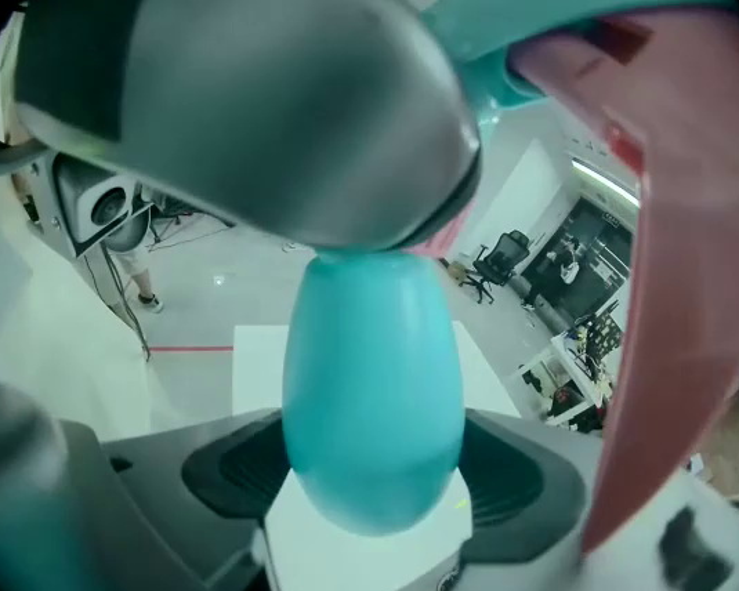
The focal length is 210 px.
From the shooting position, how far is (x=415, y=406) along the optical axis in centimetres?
6.9

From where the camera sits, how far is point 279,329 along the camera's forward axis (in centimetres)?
49.4

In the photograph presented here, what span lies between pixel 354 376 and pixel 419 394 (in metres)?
0.025

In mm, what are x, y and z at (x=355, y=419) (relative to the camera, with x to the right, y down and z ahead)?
(-5, 46, 70)

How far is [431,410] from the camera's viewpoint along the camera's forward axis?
71mm

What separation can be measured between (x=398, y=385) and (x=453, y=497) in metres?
0.513

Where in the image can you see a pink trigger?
[681, 301]

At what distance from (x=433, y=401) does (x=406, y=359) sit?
21 mm

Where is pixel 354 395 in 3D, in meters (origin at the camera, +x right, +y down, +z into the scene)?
(-0.006, 0.036, 0.069)

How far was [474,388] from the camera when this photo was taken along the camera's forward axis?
0.587 m

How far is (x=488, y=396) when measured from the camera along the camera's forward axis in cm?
57.8

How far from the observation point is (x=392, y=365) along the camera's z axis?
0.068m

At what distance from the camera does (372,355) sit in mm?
69

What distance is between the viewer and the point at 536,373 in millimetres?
1999
